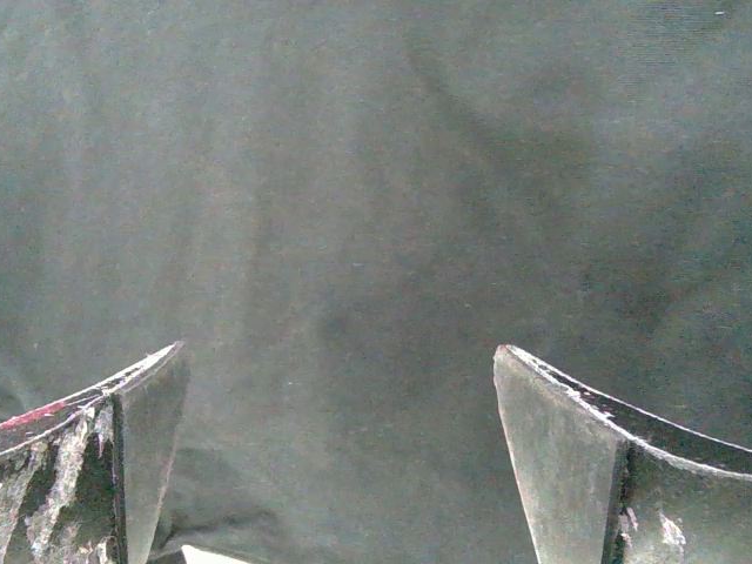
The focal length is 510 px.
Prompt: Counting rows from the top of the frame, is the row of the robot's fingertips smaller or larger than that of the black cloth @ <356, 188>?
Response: larger

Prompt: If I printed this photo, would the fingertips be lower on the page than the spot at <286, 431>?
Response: no

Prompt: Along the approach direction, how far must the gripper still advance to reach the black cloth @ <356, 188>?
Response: 7.6 centimetres

